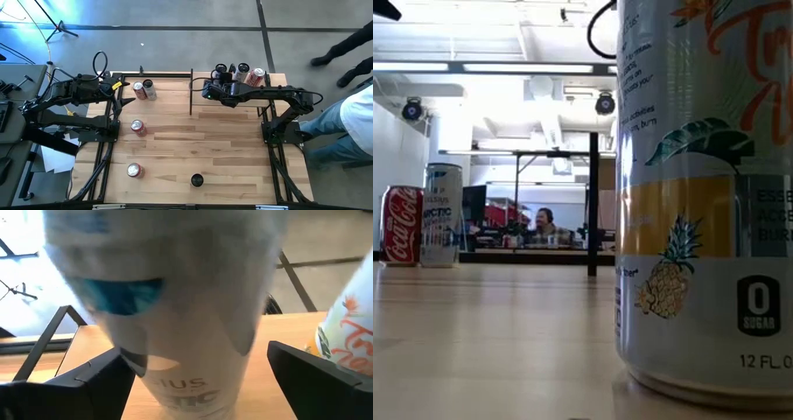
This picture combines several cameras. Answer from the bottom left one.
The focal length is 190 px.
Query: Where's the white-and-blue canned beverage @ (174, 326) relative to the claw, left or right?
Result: left
